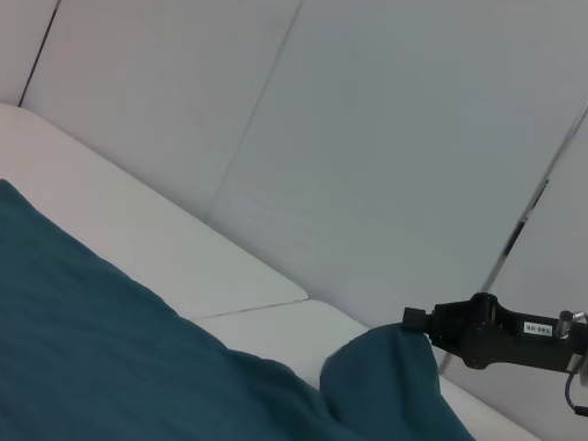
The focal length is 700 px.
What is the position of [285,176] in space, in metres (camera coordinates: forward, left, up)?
(0.968, 0.011, 0.060)

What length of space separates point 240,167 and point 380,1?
29.5cm

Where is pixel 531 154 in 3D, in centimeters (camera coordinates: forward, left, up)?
(81.1, -27.3, 7.5)

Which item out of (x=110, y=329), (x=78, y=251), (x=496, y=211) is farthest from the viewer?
(x=496, y=211)

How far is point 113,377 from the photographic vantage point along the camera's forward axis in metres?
0.512

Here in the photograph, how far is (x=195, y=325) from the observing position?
25.66 inches

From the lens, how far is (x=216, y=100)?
1.020m

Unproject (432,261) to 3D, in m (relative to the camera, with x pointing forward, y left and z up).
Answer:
(0.866, -0.169, -0.051)

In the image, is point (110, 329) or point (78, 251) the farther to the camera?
point (78, 251)

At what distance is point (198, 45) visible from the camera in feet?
3.382

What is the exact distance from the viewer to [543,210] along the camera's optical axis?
0.806 metres

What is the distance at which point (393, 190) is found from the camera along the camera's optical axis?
2.926 ft

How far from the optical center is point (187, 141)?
1.045 m

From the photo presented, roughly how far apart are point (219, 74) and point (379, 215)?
1.046 feet

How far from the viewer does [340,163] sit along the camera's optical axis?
0.928 metres

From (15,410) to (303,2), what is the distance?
2.258ft

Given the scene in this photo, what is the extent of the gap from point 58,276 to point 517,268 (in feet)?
1.650

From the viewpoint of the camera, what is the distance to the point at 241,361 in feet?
2.022

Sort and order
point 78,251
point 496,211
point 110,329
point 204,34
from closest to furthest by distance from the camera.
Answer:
point 110,329 → point 78,251 → point 496,211 → point 204,34

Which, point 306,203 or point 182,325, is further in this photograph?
point 306,203

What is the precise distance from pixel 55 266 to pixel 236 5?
513 mm

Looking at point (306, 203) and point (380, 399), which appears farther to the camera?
point (306, 203)

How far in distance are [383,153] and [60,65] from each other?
1.856 feet
